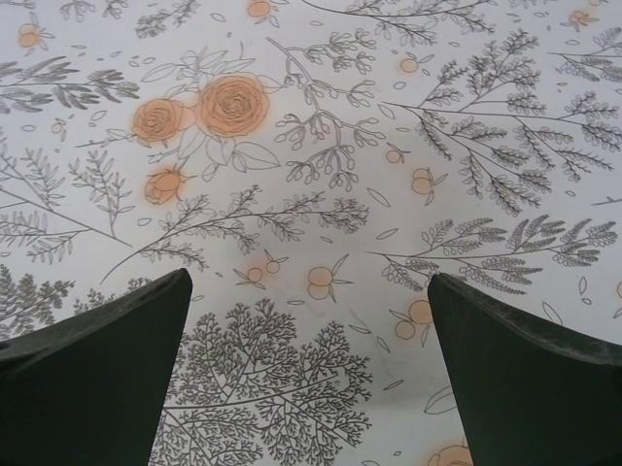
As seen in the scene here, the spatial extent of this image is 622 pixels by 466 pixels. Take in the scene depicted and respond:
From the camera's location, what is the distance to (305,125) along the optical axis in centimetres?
19.8

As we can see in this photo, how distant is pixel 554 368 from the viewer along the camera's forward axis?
7.3 cm

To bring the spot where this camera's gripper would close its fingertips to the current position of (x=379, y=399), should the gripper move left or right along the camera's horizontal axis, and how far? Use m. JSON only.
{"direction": "right", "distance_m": 0.030}

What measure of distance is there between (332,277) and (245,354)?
2.04 inches

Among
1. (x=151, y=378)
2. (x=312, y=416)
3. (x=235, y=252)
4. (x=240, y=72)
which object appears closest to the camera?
(x=151, y=378)

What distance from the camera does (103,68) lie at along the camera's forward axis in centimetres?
21.7

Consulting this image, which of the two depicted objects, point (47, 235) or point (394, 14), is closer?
point (47, 235)

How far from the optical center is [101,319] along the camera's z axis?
0.308ft

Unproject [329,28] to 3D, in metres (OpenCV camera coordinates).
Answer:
(0.010, -0.115, 0.215)

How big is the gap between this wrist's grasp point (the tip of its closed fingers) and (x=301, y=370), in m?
0.044

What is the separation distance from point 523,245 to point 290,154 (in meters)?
0.119

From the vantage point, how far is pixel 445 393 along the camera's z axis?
15.9 centimetres

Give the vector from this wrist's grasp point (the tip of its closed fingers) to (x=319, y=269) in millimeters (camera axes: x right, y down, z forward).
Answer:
(5, -2, 28)

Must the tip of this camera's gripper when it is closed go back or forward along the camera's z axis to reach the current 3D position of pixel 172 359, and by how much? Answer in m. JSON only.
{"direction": "back", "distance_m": 0.018}

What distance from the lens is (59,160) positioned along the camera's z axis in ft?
0.662

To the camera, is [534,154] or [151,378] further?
[534,154]

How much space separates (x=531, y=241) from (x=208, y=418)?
0.164 metres

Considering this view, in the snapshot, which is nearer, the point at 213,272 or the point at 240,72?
the point at 213,272

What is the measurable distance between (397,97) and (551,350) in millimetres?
156

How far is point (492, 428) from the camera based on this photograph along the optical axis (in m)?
0.098

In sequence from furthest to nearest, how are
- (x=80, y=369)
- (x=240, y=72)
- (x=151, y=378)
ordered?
(x=240, y=72)
(x=151, y=378)
(x=80, y=369)

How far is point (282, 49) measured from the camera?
0.212m

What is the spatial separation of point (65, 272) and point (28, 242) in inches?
1.07

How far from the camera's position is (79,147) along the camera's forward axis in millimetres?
203

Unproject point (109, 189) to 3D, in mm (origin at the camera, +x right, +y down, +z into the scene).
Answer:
(-105, -21, 195)

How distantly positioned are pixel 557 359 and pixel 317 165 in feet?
0.458

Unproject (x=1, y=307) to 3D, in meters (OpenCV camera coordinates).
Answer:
(-0.149, 0.036, 0.181)
